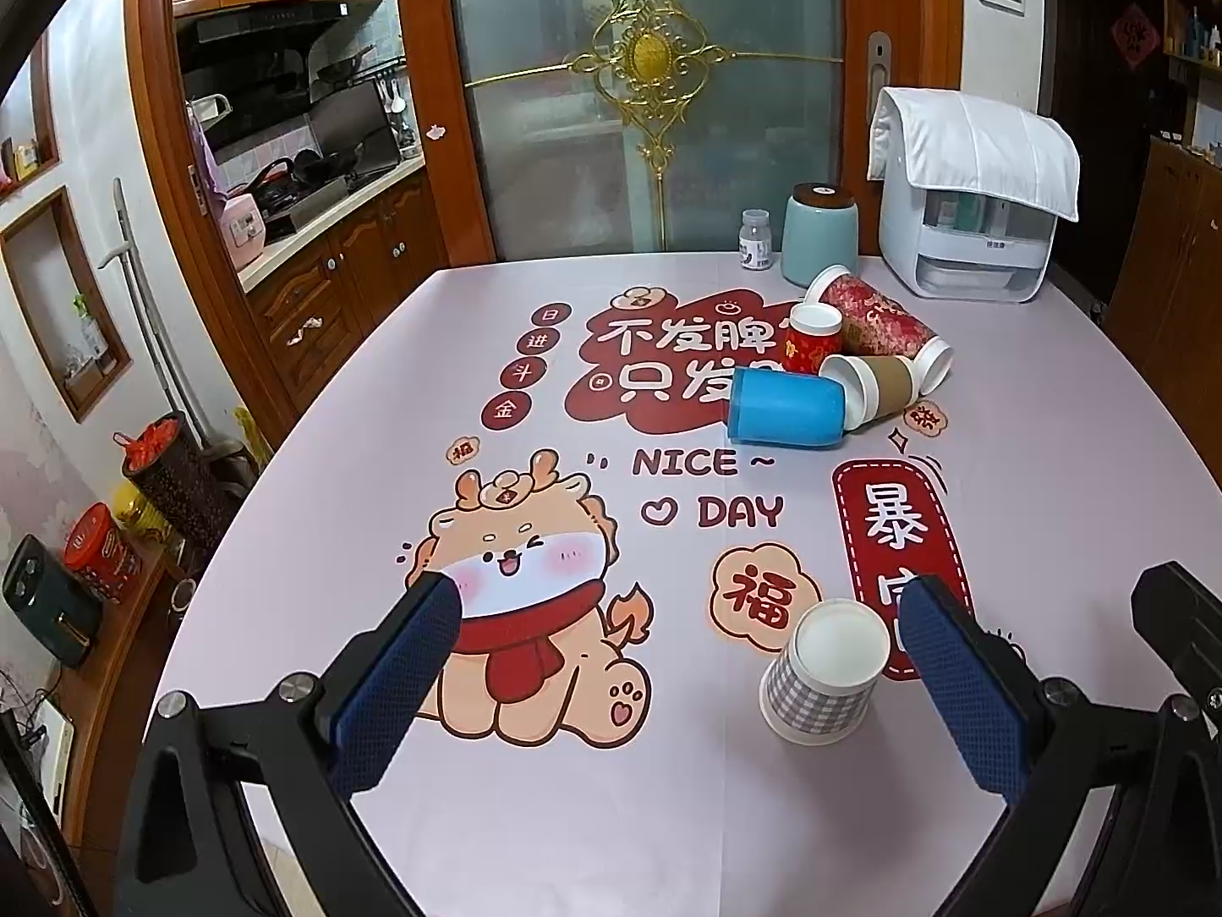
<question>For this photo, is the tiny white bottle or the small red cup located at <814, 324> closer to the camera?</question>
<answer>The small red cup.</answer>
<question>What's the overall length of the shiny blue cup located at <772, 409>? A rough figure will do.</question>
<answer>10 centimeters.</answer>
<question>How wide does the hand have to open to take the shiny blue cup located at <772, 409>? A rough figure will do.</question>
<answer>6 centimeters.</answer>
